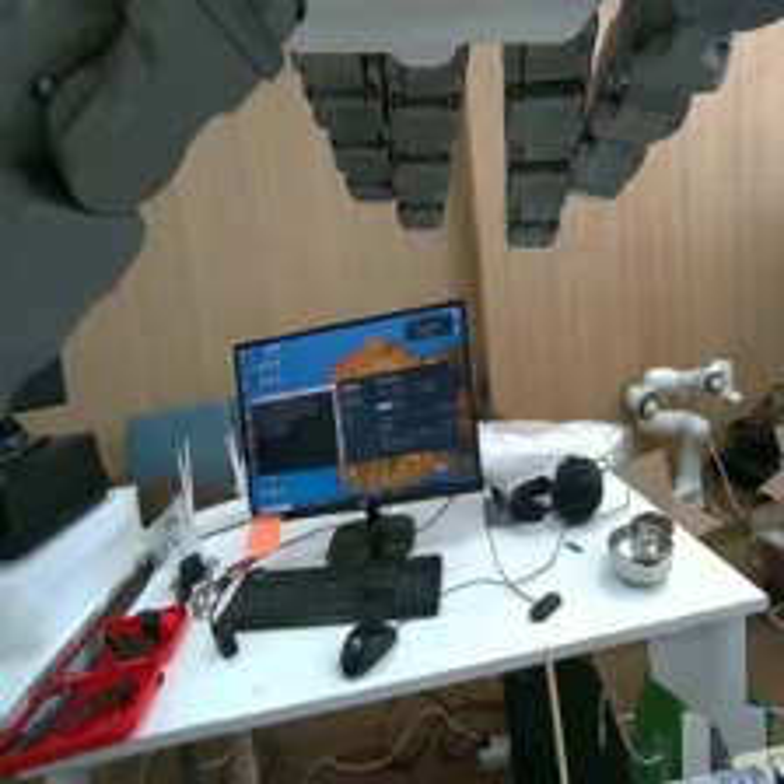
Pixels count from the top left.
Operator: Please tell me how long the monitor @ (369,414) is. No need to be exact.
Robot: Roughly 54 centimetres.
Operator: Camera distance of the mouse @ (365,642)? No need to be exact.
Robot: Roughly 78 centimetres.
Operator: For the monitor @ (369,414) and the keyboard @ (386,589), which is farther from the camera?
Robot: The monitor.
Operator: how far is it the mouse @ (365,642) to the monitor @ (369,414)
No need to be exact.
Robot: Roughly 41 centimetres.
